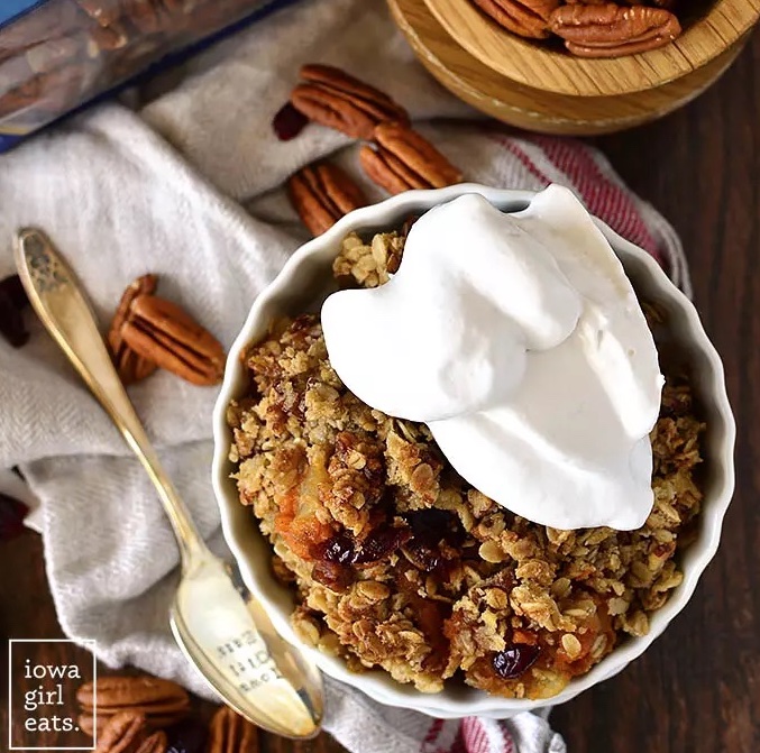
Q: How far does the pecan half at x=344, y=101 extend at its longest? (Unit: cm) Leave out the unit.
A: 3.2
Q: How wide is the baked fruit crisp, so I know how far to open the claw? (Unit: cm) Leave out the unit.
A: 10.8
Q: How wide is the pecan half at x=344, y=101, so I know how far to open the claw? (Unit: cm) Leave out the unit.
A: 1.5
Q: Can you estimate how wide the white scalloped ramekin actually is? (Unit: cm) Leave out the unit.
A: 12.5
